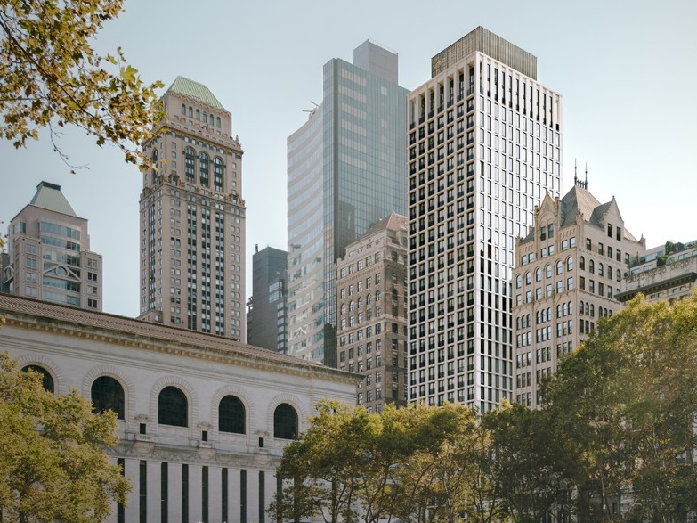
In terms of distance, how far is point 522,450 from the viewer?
5846 centimetres

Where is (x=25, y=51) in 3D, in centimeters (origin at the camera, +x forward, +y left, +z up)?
(1159, 356, 234)

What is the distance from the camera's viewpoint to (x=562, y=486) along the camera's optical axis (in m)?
60.1

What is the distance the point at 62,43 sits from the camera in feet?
37.1

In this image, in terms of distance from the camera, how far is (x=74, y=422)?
218 ft

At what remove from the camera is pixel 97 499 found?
62.8 meters

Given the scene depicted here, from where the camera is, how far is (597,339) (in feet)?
195

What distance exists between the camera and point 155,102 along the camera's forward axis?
489 inches

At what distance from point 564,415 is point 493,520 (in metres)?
12.1

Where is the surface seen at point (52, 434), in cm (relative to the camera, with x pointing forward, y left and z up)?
(6471, 1863, -1122)

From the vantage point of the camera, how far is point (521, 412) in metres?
59.6

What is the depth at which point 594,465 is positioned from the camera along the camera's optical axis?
58003 mm

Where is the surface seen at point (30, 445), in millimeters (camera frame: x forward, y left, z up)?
(55431, 17132, -10175)
